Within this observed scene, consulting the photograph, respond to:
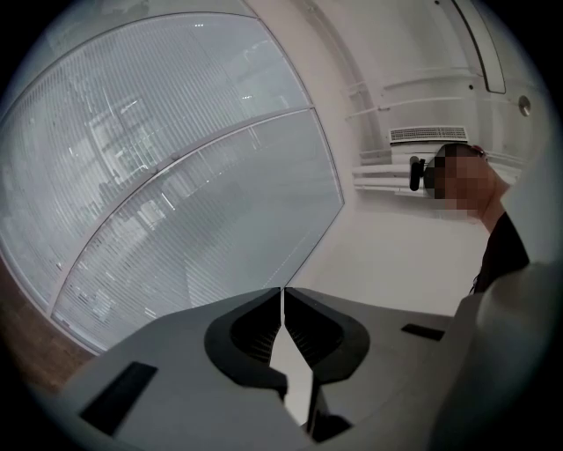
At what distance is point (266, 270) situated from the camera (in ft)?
2.565

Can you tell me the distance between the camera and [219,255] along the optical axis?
0.582 m

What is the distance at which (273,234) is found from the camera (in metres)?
0.766

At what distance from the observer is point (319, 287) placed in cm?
105.6

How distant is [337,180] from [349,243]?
2.037 feet

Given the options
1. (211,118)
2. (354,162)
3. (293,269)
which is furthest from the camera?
(354,162)

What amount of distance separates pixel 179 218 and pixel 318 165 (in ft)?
3.043

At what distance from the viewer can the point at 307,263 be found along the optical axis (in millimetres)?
1014

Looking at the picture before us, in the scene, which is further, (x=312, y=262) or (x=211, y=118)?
(x=312, y=262)

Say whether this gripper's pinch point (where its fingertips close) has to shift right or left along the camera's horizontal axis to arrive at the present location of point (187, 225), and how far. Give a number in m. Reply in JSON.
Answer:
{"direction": "left", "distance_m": 0.391}

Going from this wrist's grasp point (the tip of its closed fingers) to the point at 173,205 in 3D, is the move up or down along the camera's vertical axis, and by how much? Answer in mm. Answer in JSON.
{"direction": "up", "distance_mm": 128}

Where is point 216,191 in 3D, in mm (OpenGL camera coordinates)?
(-279, 144, -527)

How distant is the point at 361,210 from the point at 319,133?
101.3cm

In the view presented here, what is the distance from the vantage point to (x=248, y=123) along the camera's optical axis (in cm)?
54.1

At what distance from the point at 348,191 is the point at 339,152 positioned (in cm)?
41.1

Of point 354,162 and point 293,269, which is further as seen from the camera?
point 354,162

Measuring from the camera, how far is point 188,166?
43.5cm

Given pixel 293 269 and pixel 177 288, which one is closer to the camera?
pixel 177 288

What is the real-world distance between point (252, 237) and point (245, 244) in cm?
5.2

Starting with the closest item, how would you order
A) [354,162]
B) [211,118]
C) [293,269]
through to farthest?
[211,118], [293,269], [354,162]

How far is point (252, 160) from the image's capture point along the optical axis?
0.599 m

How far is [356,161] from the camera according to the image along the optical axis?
1.332 metres

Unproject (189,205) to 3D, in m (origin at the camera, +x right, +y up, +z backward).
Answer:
(-0.371, 0.078, -0.469)

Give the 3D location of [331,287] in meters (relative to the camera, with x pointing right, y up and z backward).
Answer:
(0.410, -0.521, -1.009)

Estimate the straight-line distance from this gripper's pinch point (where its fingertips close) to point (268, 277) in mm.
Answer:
746

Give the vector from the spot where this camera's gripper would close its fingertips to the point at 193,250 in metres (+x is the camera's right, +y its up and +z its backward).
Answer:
(-0.390, -0.057, -0.394)

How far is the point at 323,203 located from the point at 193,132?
935 millimetres
